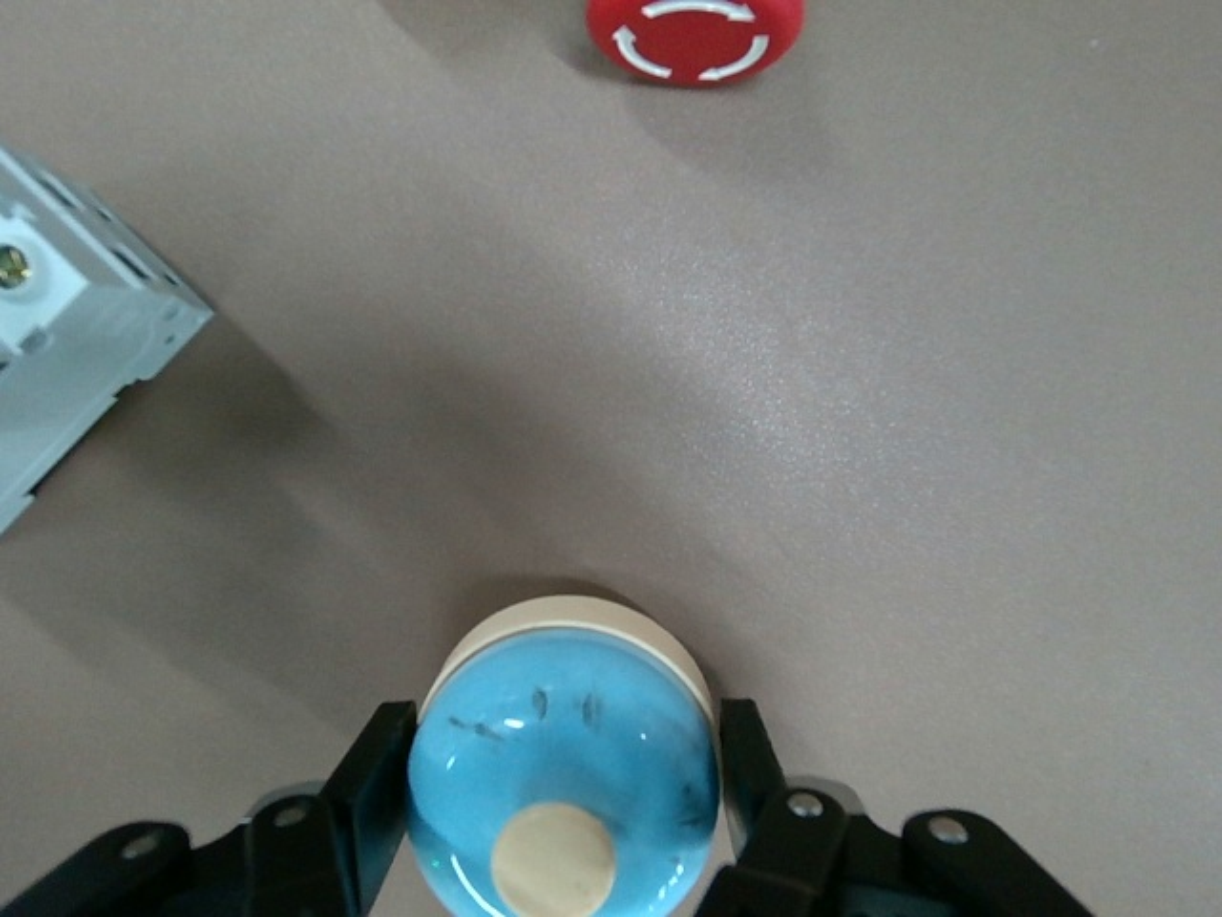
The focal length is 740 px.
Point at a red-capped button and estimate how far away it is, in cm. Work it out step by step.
Location: (680, 42)
Edge pixels: (596, 43), (793, 43)
Span in the image = 793 − 596 = 197 px
Actual span ≈ 3.6 cm
Distance from the camera = focal length × actual span / span in the image = 740 × 3.6 / 197 = 13.5 cm
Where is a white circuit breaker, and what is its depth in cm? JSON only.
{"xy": [96, 314], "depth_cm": 12.2}
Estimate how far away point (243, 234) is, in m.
0.151
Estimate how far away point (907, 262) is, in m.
0.156
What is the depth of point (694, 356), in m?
0.157
